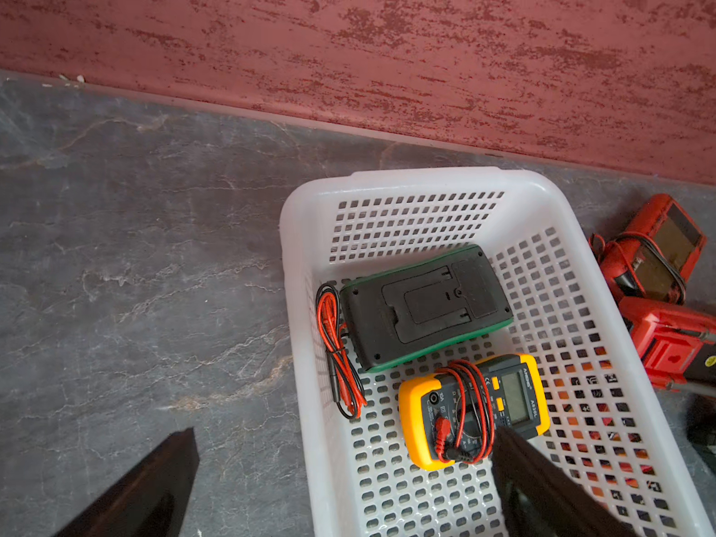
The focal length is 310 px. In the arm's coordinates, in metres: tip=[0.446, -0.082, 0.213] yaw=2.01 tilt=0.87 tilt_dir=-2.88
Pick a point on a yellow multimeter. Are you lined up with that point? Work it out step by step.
Yellow multimeter: at (471, 419)
Spot straight below the gripper: (309, 424)
Gap right in the picture ~ 0.137 m
Gap up in the picture ~ -0.002 m
Picture right, in the arm's axes = (cos(yaw), sin(yaw)) = (cos(2.01), sin(2.01)) = (-0.425, 0.905)
Picture up, in the arm's axes = (-sin(yaw), cos(yaw)) = (-0.905, -0.425)
Move = gap right * picture right + gap up * picture up = 0.137 * (-0.425, 0.905) + (-0.002) * (-0.905, -0.425) = (-0.056, 0.125) m
New position = tip + move = (0.446, -0.082) + (-0.056, 0.125) = (0.390, 0.043) m
Distance to move = sqrt((-0.056)**2 + 0.125**2) = 0.137 m
Lined up (within 0.02 m)? 0.137 >= 0.02, so no
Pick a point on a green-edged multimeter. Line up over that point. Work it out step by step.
Green-edged multimeter: at (427, 306)
Spot straight below the gripper: (309, 424)
Gap right in the picture ~ 0.115 m
Gap up in the picture ~ 0.089 m
Picture right, in the arm's axes = (cos(yaw), sin(yaw)) = (cos(2.01), sin(2.01)) = (-0.425, 0.905)
Picture up, in the arm's axes = (-sin(yaw), cos(yaw)) = (-0.905, -0.425)
Move = gap right * picture right + gap up * picture up = 0.115 * (-0.425, 0.905) + 0.089 * (-0.905, -0.425) = (-0.129, 0.066) m
New position = tip + move = (0.446, -0.082) + (-0.129, 0.066) = (0.317, -0.016) m
Distance to move = sqrt((-0.129)**2 + 0.066**2) = 0.145 m
Already lined up (within 0.02 m)? 0.145 >= 0.02, so no
